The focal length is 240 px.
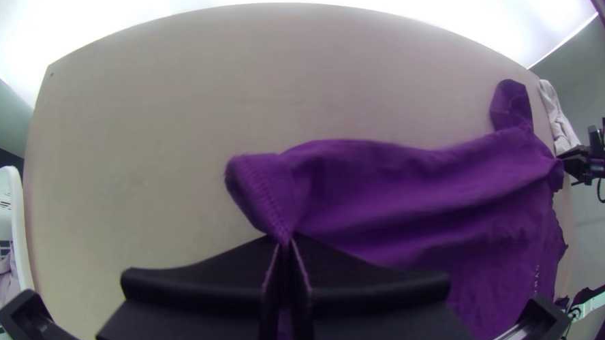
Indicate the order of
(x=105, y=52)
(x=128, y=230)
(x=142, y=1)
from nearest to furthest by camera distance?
(x=128, y=230) → (x=105, y=52) → (x=142, y=1)

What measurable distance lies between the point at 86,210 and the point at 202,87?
15.5cm

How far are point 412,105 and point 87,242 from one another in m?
0.343

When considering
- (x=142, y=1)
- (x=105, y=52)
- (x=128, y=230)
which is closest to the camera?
(x=128, y=230)

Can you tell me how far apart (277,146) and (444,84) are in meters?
0.233

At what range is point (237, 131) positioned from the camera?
0.595 ft

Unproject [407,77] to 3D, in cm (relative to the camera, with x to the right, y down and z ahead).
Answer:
(12.0, -10.5, 23.4)

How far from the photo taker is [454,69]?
0.264 meters

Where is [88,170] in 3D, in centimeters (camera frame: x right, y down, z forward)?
(-19.2, -0.2, 14.6)

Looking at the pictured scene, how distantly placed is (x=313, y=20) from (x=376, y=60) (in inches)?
3.26

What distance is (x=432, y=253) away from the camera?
0.533 ft

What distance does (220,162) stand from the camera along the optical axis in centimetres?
17.3

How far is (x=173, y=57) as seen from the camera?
186mm

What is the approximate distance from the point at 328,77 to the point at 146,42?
7.83 inches

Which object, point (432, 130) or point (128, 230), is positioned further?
point (432, 130)

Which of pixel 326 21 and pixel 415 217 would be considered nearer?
pixel 415 217

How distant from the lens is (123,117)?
0.164m

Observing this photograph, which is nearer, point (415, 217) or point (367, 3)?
point (415, 217)

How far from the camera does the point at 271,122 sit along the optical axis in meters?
0.189

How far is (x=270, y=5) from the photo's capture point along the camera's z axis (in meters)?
0.223

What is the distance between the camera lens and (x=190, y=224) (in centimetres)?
15.8

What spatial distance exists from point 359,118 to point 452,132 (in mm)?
124

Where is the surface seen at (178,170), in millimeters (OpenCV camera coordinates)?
(-96, 0, 165)
